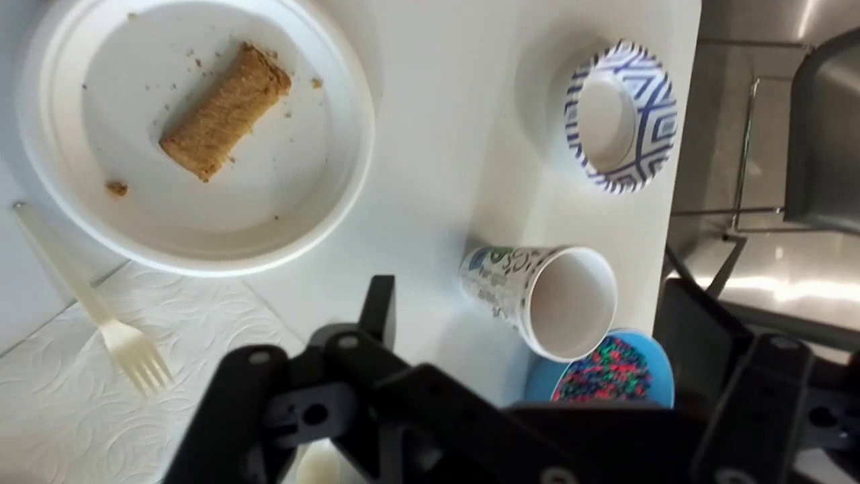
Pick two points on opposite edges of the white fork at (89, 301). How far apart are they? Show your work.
Physical size ≈ 14.4 cm
Edges: (18, 219), (163, 386)
Apparent size = √((163 − 18)² + (386 − 219)²) = 221 px
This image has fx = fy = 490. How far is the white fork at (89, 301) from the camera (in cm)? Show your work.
Distance from the camera = focal length × physical size ÷ apparent size = 490 × 14.4 ÷ 221 = 31.9 cm
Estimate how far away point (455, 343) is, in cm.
47.5
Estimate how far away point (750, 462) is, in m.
0.072
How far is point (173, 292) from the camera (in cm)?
35.7
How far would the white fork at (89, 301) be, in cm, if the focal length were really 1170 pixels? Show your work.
Distance from the camera = focal length × physical size ÷ apparent size = 1170 × 14.4 ÷ 221 = 76.2 cm
